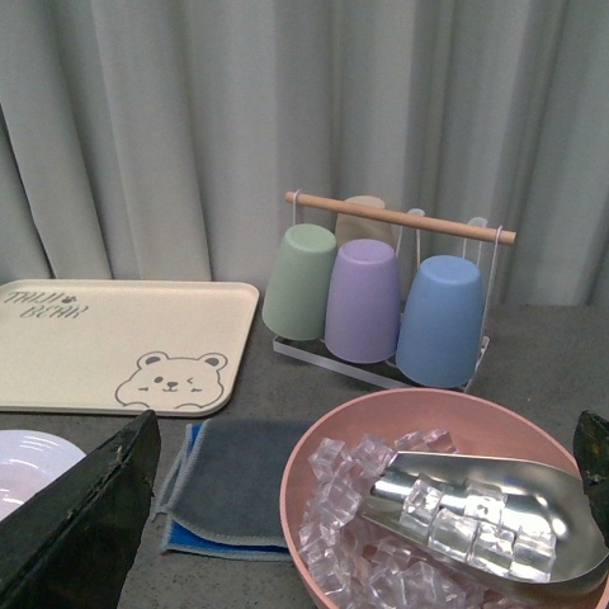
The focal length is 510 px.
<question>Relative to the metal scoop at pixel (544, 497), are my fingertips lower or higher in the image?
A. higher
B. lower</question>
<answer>A.</answer>
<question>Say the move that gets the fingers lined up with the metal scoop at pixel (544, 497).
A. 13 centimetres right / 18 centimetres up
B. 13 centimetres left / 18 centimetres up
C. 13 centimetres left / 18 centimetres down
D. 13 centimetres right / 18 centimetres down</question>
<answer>D.</answer>
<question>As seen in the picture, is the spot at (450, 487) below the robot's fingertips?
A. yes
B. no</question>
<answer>A.</answer>
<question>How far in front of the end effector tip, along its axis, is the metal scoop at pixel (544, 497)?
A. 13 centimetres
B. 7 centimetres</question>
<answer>A.</answer>
